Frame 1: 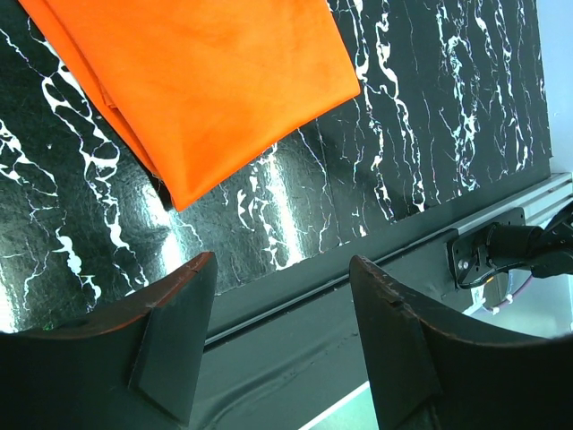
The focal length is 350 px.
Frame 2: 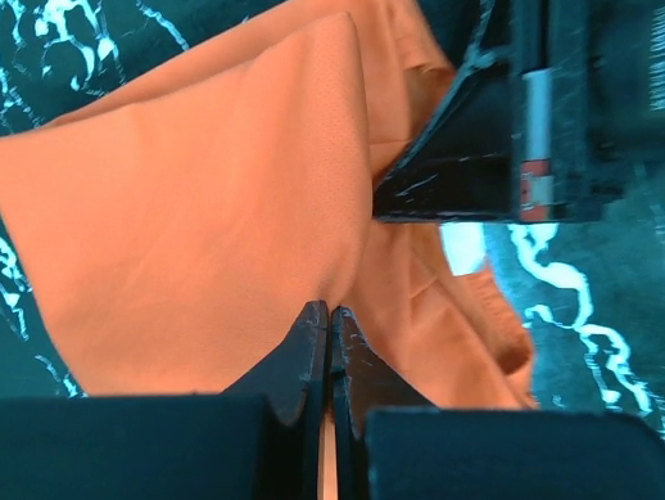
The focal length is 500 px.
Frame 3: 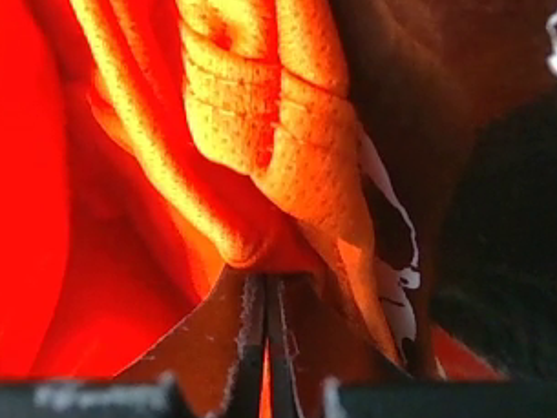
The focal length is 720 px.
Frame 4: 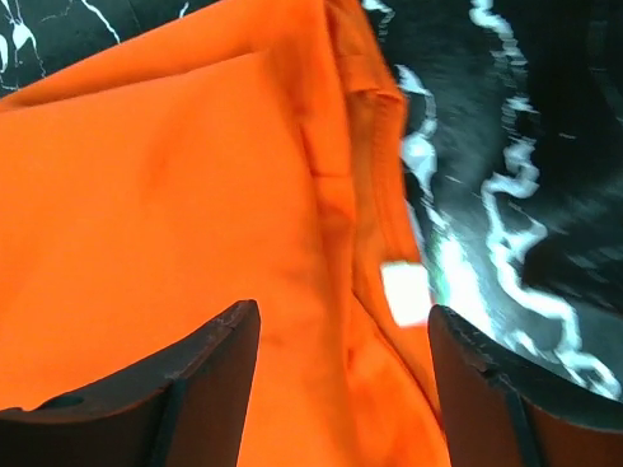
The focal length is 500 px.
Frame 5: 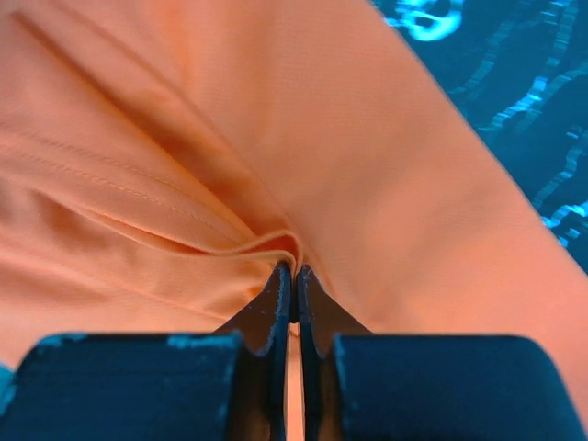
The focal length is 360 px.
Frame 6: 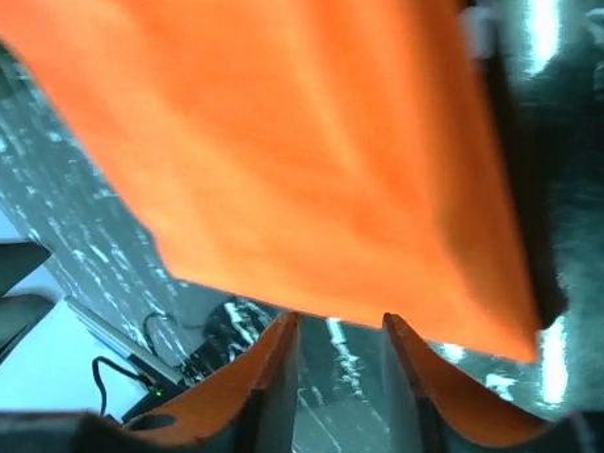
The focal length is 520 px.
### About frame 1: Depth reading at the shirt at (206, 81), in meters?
0.268

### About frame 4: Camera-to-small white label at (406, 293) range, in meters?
0.209

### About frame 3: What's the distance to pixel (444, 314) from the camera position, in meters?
0.096

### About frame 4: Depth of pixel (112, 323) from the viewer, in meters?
0.195

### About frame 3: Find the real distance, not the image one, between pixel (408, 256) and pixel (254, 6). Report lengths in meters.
0.039

